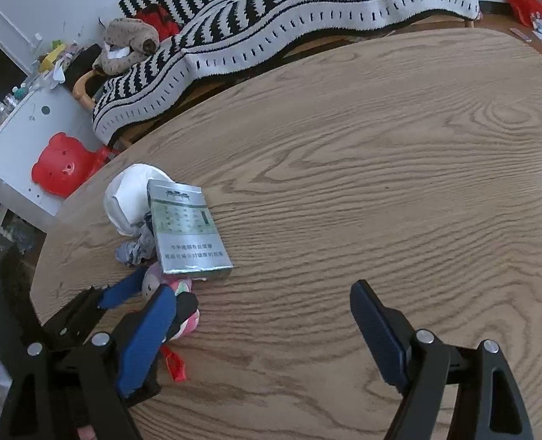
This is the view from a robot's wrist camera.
<question>What's the distance to the point at <355, 201> from the camera position (cm)? Answer in a sentence.</question>
<answer>The camera is 18.3 cm from the point at <355, 201>.</answer>
<question>In this image, which is closer: the point at <331, 411> or the point at <416, 149>? Answer in a sentence.</question>
<answer>The point at <331, 411> sits closer.</answer>
<question>Please tell me the depth of the point at <90, 132> as seen from the camera. [cm] Answer in a sentence.</question>
<answer>It's roughly 129.0 cm from the lens.</answer>
